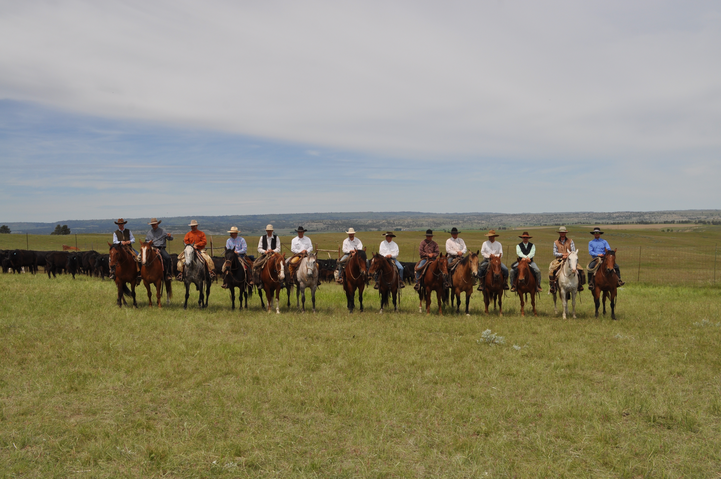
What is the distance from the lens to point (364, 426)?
19.0ft

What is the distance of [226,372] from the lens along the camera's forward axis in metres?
7.84

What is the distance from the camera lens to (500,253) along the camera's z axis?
553 inches

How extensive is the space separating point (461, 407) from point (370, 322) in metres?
6.18

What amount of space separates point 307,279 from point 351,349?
5.24m

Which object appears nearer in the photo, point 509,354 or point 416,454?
point 416,454

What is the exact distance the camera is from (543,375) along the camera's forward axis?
7805 millimetres

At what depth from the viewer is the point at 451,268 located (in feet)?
48.1

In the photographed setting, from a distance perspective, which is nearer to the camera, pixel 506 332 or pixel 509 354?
pixel 509 354

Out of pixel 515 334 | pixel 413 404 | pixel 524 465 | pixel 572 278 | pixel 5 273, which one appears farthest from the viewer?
pixel 5 273

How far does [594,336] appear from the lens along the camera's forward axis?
1103 cm

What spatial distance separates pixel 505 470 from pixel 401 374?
10.7 ft

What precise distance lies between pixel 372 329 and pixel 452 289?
423 cm

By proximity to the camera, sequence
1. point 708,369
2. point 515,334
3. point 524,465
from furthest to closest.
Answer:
point 515,334 > point 708,369 > point 524,465

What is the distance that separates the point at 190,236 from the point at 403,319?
721 cm

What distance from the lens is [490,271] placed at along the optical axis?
13953 mm

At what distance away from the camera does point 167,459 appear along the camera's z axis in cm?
486

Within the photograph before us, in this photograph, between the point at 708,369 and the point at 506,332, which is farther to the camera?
the point at 506,332

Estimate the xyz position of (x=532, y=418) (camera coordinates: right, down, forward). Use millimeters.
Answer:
(2326, 2413, 6098)

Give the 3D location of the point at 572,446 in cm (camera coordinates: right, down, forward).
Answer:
(248, 242, 528)

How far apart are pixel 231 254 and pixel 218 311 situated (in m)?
1.84

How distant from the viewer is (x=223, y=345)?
9.45m

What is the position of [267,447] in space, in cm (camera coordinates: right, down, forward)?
(-106, 238, 518)
